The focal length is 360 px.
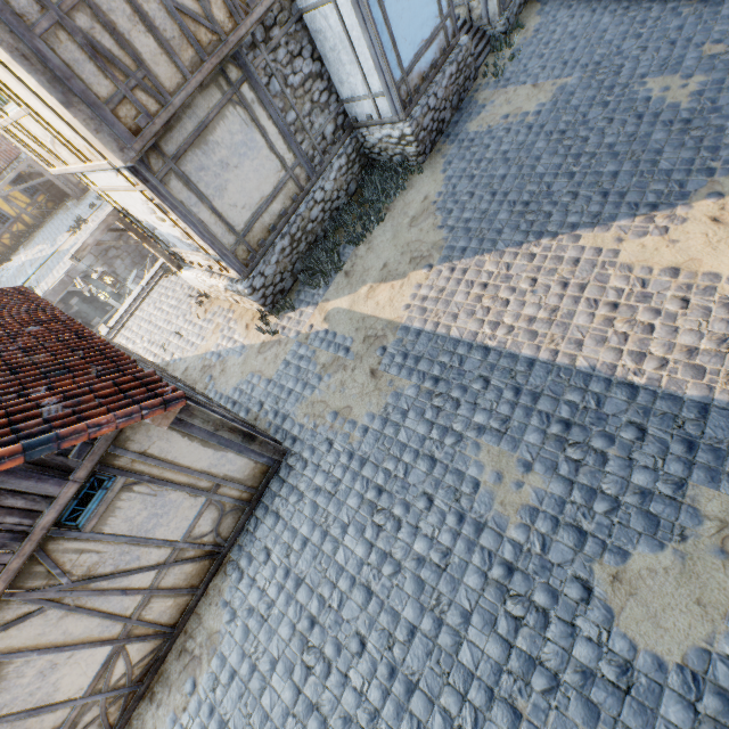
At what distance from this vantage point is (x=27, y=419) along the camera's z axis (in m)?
3.38

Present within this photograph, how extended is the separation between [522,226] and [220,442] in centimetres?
650

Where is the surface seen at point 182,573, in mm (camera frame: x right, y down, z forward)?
(-2823, 3248, 5664)

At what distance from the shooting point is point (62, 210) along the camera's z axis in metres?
23.4

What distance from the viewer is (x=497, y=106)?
888cm

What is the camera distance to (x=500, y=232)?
22.9 ft

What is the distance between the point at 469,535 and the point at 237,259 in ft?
22.5

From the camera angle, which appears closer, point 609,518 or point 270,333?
point 609,518

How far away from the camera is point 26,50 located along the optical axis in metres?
4.45

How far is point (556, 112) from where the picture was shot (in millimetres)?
7883

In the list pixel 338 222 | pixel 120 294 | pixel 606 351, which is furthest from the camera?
pixel 120 294

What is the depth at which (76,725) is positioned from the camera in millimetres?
4980

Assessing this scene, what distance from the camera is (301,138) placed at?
8.30 m

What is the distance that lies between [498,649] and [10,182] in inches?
1299

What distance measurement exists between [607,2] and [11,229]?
31.9 metres

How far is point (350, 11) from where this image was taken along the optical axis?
7.01m

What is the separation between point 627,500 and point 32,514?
255 inches

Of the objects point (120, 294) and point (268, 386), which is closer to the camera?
point (268, 386)

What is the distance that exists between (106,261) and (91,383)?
17509 mm

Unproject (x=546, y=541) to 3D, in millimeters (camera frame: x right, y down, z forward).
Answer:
(2200, 2145, 4414)

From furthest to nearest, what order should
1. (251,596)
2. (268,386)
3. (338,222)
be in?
(338,222), (268,386), (251,596)

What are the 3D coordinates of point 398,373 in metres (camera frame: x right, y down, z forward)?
(0.60, 0.15, 6.48)

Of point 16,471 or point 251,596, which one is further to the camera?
point 251,596
